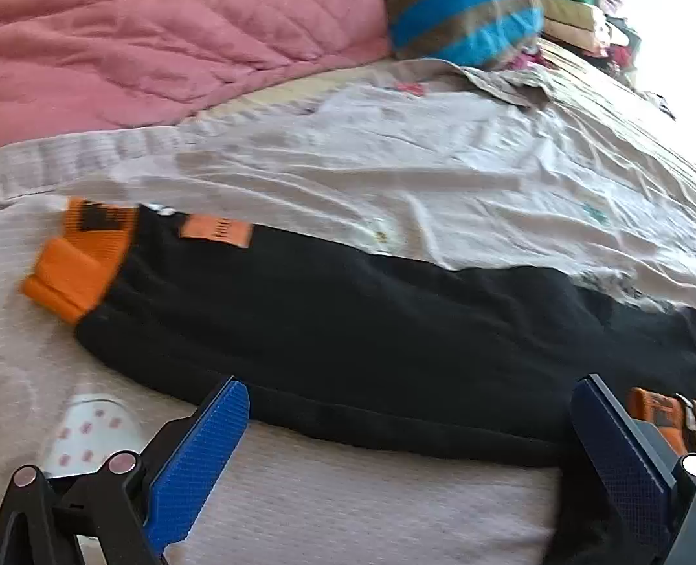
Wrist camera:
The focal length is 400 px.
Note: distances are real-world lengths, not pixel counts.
Query: How far are the spot at (240, 24) and the spot at (309, 77) from each other?
Result: ~5.0 inches
Query: Give me the range from the camera to the spot at (309, 77).
Result: That's 18.3 inches.
Query: How far away from the viewer does the spot at (530, 355) sit?
Result: The spot at (530, 355) sits about 8.4 inches away.
Query: how far is it the spot at (572, 432) to the spot at (421, 382)
Result: Roughly 3.5 inches in a straight line.
Query: Depth check: which is nearer the camera, the spot at (628, 474) or the spot at (465, 5)?
Result: The spot at (628, 474) is closest.
Query: Which of the spot at (572, 432) and the spot at (240, 24) is at the greater distance from the camera?
Result: It's the spot at (240, 24).
Query: What's the as-the-crow-flies distance from the spot at (628, 474) to the spot at (530, 355)?
Result: They're about 6.1 inches apart.
Query: Checking: how far is the spot at (421, 382) from my camera right now?
Result: Its depth is about 7.6 inches.
